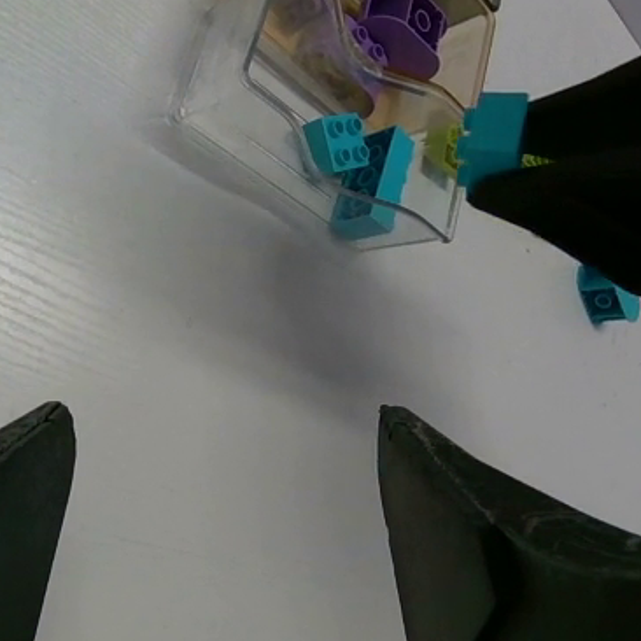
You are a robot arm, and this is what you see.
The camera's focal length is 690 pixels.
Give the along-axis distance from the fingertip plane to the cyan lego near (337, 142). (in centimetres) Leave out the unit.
25.6
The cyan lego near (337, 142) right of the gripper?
Yes
